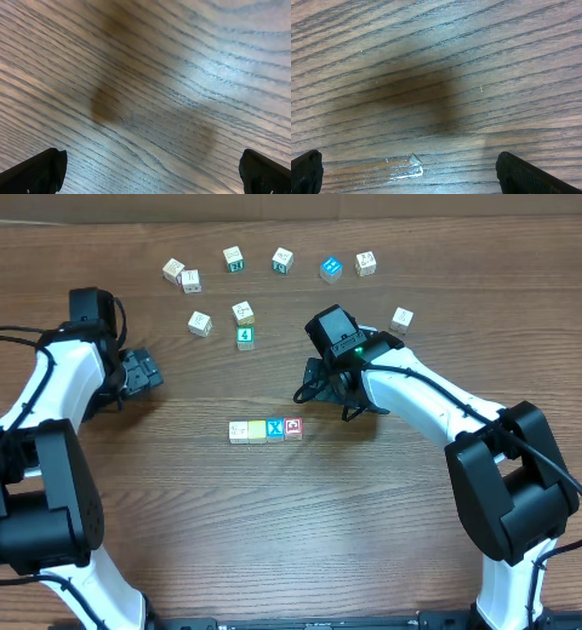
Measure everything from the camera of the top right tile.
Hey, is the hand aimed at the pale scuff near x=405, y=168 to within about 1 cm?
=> no
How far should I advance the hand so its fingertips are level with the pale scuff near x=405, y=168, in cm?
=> About 1.8 cm.
